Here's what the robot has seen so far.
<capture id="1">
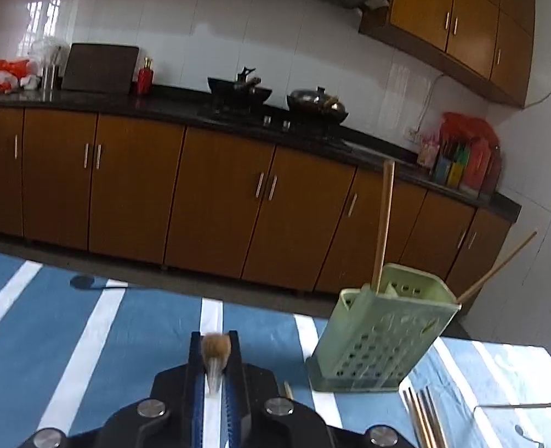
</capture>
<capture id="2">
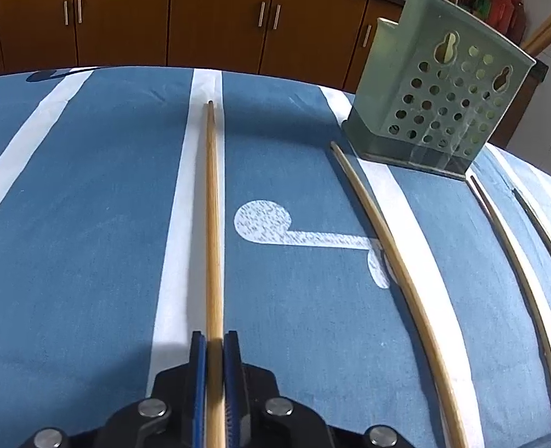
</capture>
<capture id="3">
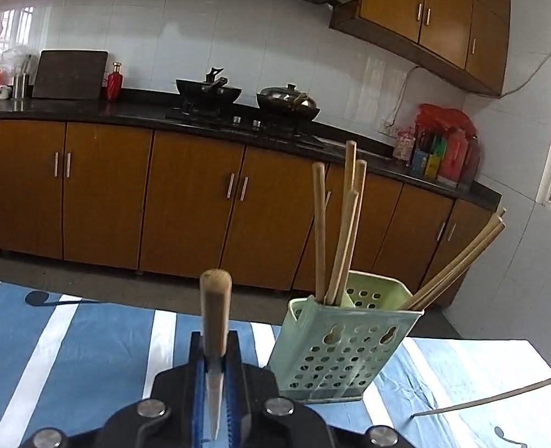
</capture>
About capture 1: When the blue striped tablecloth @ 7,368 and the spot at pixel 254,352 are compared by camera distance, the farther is the spot at pixel 254,352.
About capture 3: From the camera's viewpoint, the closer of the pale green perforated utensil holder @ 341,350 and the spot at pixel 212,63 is the pale green perforated utensil holder @ 341,350.
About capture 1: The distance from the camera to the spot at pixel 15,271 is 36.1 cm.
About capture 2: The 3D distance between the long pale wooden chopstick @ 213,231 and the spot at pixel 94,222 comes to 6.3 cm.
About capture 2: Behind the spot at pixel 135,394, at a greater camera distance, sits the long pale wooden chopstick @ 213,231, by 6.2 cm.
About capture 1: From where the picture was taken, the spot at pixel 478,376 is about 46.7 cm away.
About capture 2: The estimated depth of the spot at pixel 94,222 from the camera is 15.7 cm.
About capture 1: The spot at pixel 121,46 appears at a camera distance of 158.9 cm.
